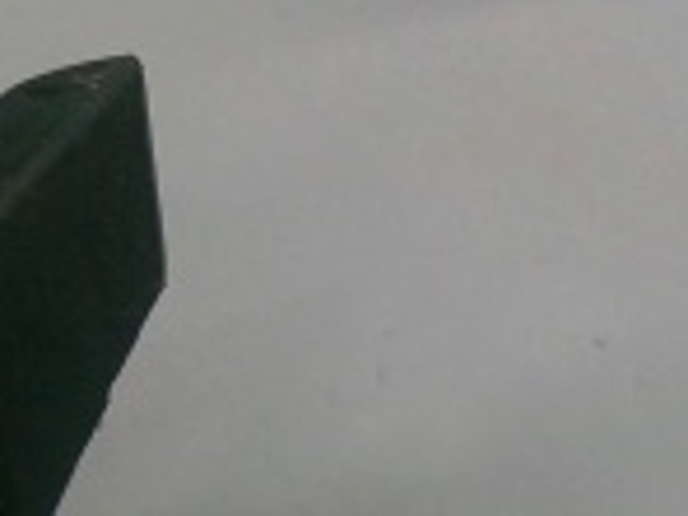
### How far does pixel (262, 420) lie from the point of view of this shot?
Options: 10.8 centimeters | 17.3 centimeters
17.3 centimeters

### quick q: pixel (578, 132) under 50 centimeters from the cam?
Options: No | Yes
Yes

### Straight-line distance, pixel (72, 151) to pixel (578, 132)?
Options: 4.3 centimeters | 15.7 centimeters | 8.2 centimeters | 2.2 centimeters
15.7 centimeters

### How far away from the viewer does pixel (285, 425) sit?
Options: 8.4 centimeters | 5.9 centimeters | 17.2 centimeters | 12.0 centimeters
17.2 centimeters

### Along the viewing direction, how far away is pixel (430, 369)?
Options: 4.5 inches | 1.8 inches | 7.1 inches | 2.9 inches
7.1 inches

